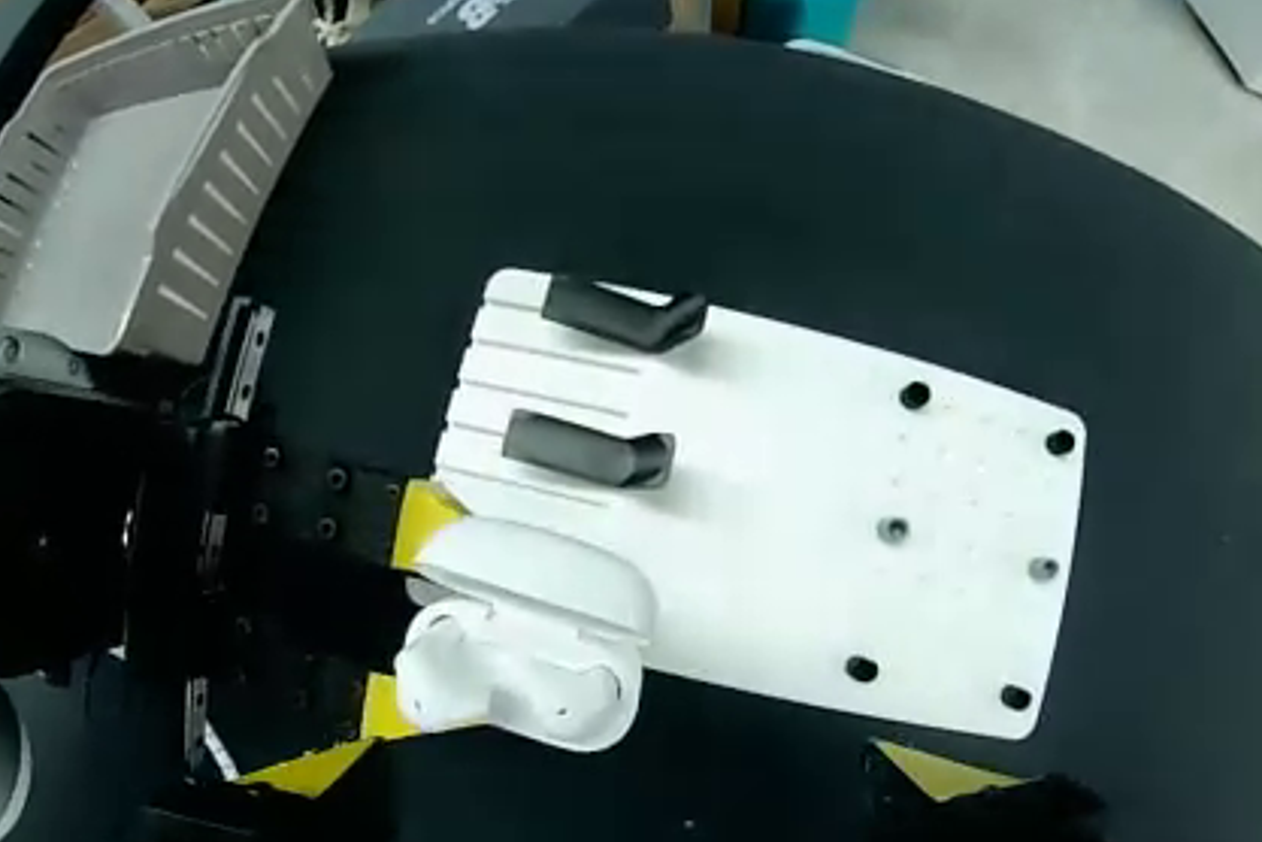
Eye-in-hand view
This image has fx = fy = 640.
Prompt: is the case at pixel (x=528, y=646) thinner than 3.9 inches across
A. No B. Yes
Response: B. Yes

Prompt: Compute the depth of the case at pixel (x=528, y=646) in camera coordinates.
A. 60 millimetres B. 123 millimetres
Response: B. 123 millimetres

